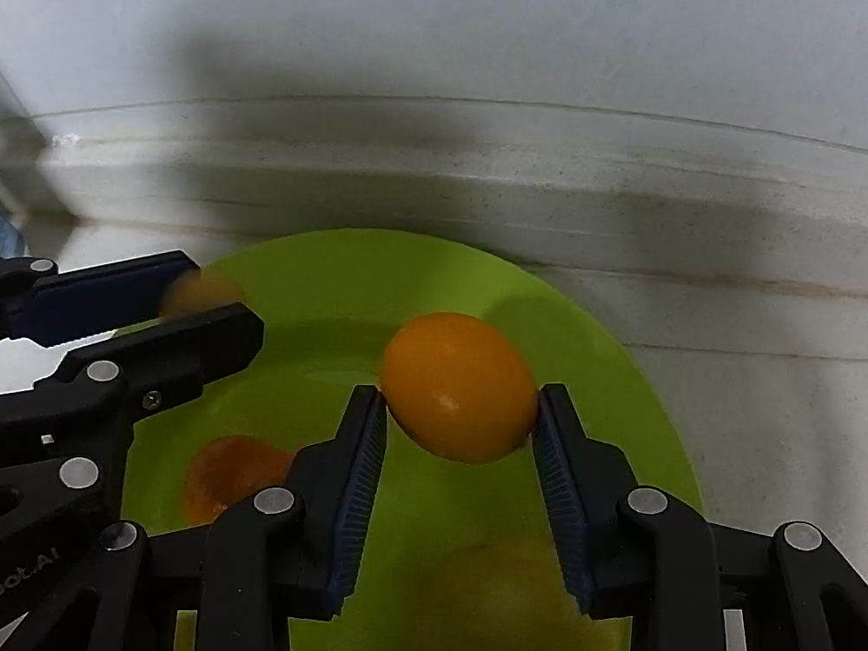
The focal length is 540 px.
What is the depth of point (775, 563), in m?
0.06
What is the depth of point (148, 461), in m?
0.15
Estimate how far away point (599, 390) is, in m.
0.15
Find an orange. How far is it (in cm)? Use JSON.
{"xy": [462, 393], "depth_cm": 10.6}
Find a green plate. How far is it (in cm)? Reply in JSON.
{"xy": [332, 295], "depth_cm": 17.9}
